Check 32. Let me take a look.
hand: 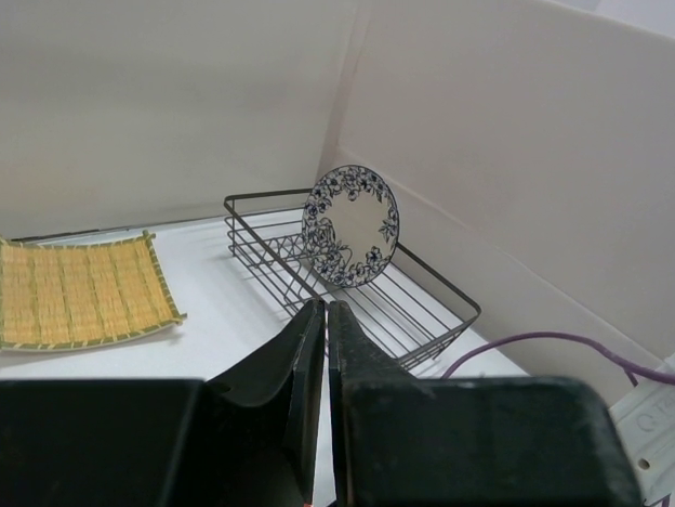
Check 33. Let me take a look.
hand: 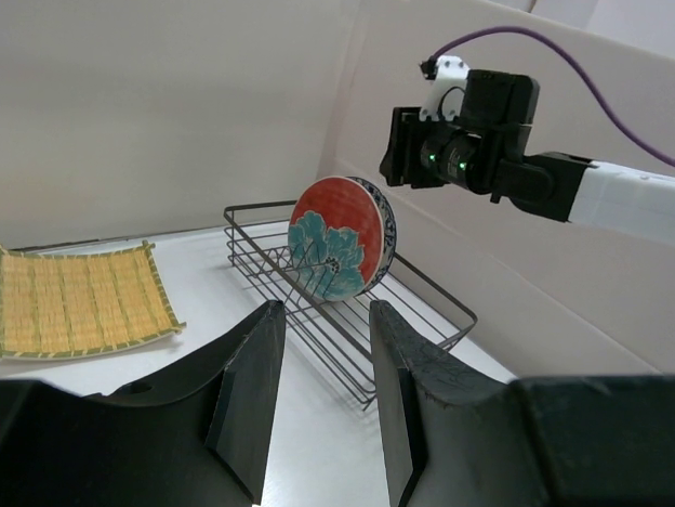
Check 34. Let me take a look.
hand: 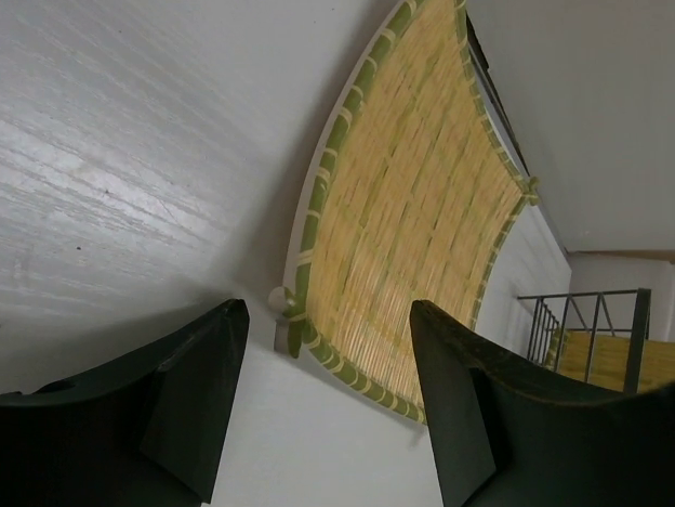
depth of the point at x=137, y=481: 0.075 meters
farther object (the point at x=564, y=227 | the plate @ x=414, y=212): the point at x=564, y=227
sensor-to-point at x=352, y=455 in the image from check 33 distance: 0.524 meters
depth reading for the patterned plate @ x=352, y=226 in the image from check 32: 0.752 meters
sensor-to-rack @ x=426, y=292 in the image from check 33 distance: 0.922 meters
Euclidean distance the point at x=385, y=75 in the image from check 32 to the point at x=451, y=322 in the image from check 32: 0.525 meters
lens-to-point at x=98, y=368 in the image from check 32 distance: 0.496 meters
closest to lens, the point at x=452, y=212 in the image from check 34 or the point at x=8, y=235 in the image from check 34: the point at x=8, y=235 in the image from check 34
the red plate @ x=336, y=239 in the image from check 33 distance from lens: 0.745 meters
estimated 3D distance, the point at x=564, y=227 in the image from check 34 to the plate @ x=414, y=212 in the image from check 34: 0.507 meters
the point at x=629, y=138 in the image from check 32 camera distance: 0.622 meters
